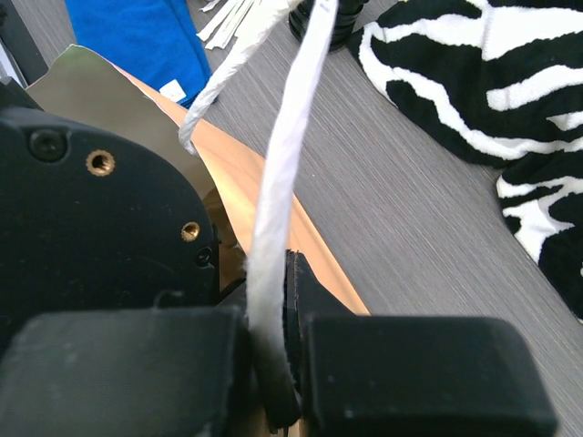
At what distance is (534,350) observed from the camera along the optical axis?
38.9 cm

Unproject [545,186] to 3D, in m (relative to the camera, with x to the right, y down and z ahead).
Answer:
(0.276, -0.035, 0.386)

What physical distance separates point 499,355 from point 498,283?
439mm

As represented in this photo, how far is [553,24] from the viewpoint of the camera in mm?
335

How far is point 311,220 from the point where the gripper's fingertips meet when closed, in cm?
27.7

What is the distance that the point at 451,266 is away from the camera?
41.3cm

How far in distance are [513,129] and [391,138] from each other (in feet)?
0.443

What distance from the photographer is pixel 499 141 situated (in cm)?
40.3

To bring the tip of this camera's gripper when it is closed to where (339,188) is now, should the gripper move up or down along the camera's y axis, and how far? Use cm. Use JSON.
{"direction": "up", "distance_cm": 5.5}

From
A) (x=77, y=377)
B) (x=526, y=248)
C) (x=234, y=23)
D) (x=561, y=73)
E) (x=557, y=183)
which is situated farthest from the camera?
(x=234, y=23)

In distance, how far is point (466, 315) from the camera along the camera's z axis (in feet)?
1.307

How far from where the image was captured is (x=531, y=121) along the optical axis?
1.197 ft

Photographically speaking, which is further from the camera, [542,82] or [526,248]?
[526,248]

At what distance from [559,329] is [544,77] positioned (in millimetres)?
271

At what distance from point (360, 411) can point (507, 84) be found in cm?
42.3

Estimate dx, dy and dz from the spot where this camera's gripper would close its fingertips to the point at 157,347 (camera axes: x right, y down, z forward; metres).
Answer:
(-0.010, -0.006, -0.117)

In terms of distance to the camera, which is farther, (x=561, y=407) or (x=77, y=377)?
(x=561, y=407)

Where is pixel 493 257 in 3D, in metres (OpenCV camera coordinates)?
(0.236, 0.046, 0.416)

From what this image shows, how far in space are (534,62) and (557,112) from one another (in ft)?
0.176

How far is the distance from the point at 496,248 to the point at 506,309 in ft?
0.230

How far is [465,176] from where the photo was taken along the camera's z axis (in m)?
0.444

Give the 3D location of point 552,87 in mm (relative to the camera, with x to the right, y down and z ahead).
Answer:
(246, -123, 334)

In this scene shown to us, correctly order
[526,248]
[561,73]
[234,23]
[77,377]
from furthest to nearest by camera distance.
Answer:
1. [234,23]
2. [526,248]
3. [561,73]
4. [77,377]

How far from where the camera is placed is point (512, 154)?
40.5cm

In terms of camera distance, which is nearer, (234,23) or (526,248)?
(526,248)

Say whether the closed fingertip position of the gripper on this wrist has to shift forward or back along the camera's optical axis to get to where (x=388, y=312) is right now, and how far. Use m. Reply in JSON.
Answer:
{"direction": "forward", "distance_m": 0.248}

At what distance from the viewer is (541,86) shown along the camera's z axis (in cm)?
33.9
